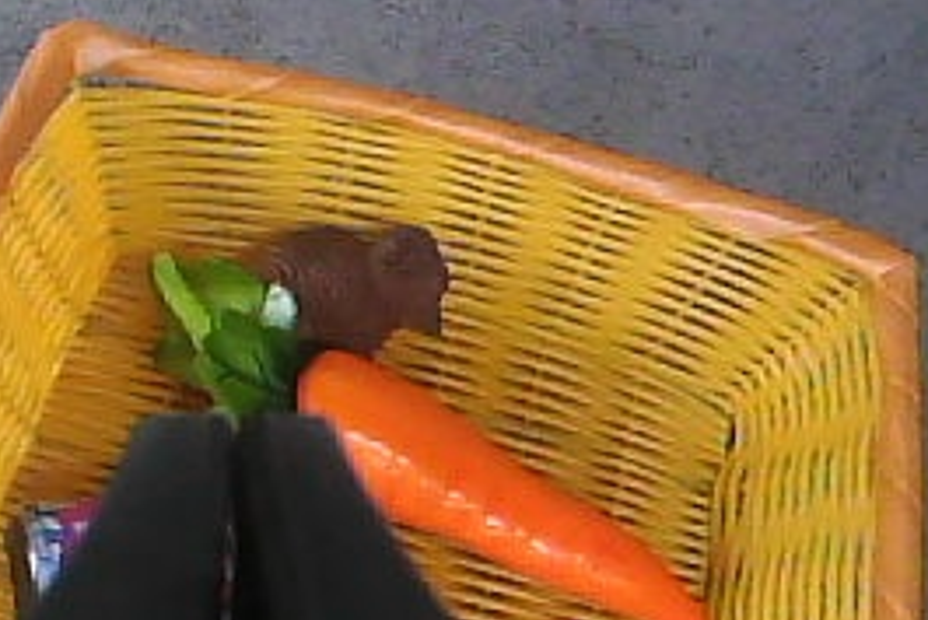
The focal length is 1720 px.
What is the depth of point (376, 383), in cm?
50.8
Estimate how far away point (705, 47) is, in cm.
66.5
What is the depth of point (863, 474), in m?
0.49
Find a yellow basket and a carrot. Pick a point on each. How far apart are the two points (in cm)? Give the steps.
Yellow basket: at (688, 345), depth ≈ 55.7 cm
Carrot: at (439, 478), depth ≈ 49.9 cm
Difference across the image ≈ 9.2 cm
Depth difference = 55.7 - 49.9 = 5.8 cm
Distance = √(difference across the image² + depth difference²) = √(9.2² + 5.8²) = 10.9 cm
